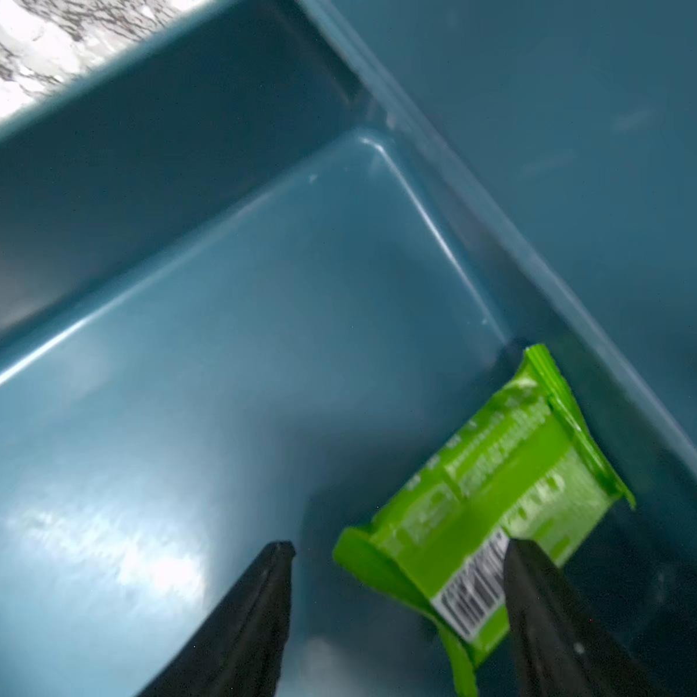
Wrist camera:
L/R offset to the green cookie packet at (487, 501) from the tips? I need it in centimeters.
right by 2.6 centimeters
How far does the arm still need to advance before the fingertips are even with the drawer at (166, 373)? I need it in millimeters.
42 millimeters
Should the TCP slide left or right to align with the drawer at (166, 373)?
left
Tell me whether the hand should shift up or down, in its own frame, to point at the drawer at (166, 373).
up
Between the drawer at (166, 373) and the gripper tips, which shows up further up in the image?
the drawer at (166, 373)
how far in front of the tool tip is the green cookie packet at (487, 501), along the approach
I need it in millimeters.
17 millimeters
